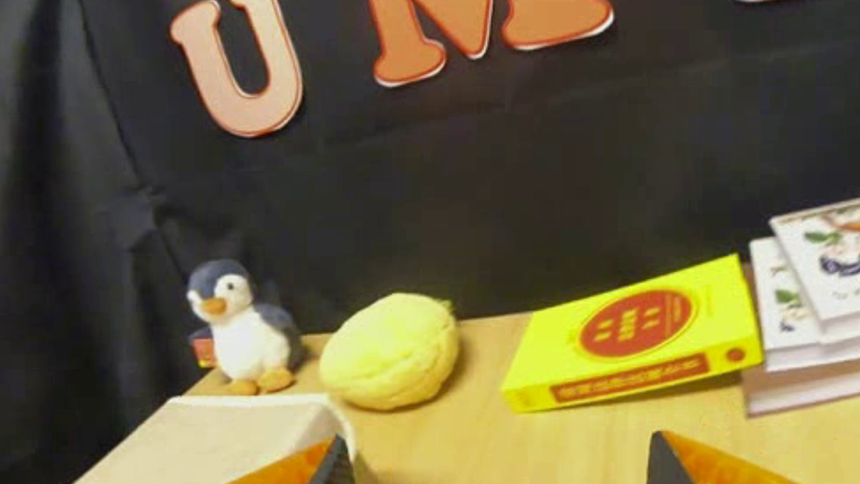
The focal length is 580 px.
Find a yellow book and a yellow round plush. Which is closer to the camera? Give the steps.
Yellow book: pixel (661, 332), depth ≈ 53.0 cm
Yellow round plush: pixel (394, 347), depth ≈ 60.2 cm
Compare the depths: 53.0 < 60.2
Closer to the camera: yellow book
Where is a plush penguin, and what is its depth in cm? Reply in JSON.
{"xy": [253, 332], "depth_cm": 73.8}
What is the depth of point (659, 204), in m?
0.784
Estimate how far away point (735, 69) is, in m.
0.689
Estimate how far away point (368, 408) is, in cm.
64.2
